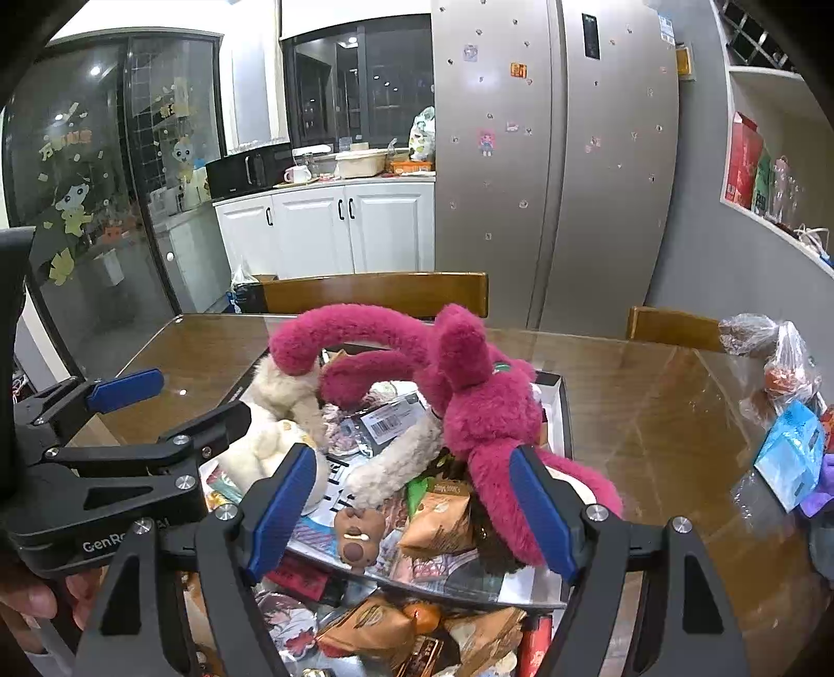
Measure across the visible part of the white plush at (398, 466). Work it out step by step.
Real size ≈ 2.9 cm
Opposite edges: (385, 448), (409, 480)
Size in pixels = √((409 - 385)² + (480 - 448)²) = 40 px
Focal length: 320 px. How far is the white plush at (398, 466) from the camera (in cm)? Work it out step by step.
Distance = focal length · real size / size in pixels = 320 · 2.9 / 40 = 23.2 cm
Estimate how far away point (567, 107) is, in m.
0.701
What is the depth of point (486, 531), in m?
0.176
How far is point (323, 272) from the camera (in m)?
1.730
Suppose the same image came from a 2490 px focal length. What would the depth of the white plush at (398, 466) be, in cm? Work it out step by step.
Distance = focal length · real size / size in pixels = 2490 · 2.9 / 40 = 180.5 cm
